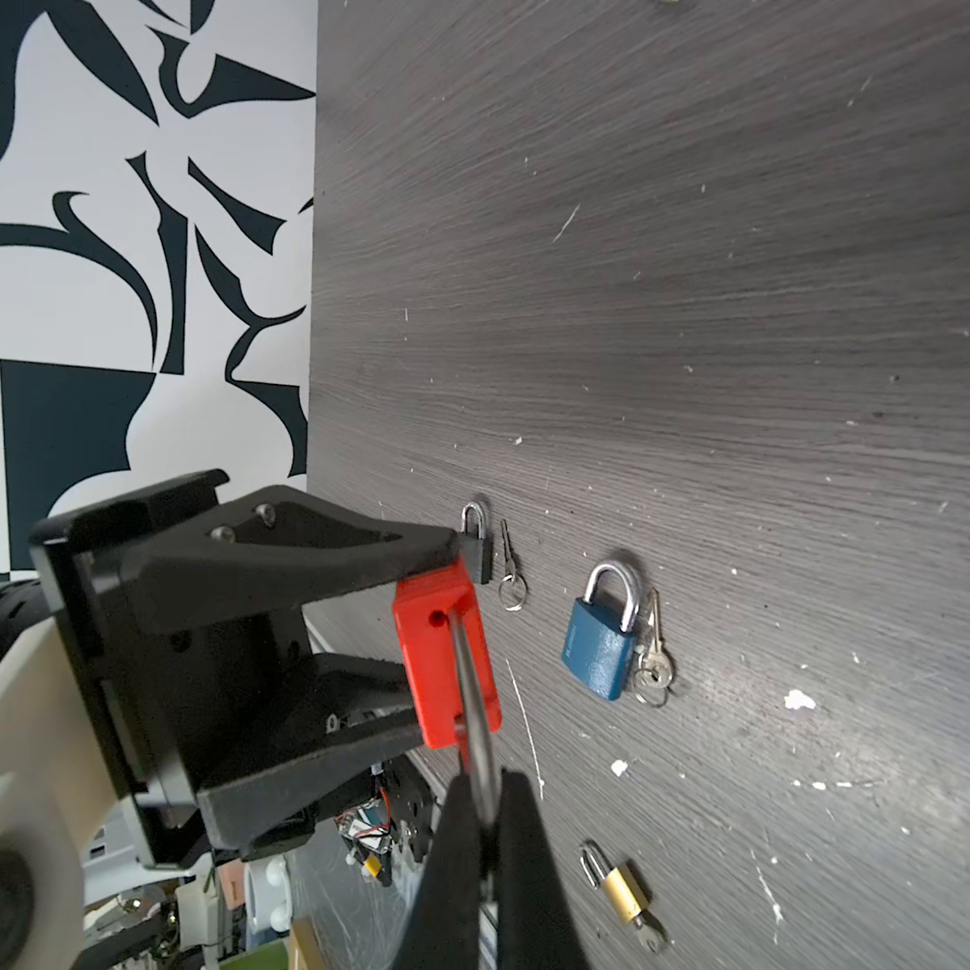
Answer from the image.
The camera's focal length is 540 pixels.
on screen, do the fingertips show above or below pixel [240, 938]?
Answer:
above
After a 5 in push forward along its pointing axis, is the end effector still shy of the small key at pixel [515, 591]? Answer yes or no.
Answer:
yes
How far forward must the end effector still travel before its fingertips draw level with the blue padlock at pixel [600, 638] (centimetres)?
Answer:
~14.7 cm
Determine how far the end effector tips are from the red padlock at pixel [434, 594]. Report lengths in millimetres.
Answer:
~47 mm
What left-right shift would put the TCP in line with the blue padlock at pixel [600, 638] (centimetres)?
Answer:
right by 5.8 cm
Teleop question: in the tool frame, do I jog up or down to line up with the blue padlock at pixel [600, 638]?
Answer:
down
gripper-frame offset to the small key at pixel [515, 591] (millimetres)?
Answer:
right by 20 mm, down by 122 mm, forward by 220 mm
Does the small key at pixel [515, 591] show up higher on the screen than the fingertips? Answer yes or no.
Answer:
yes
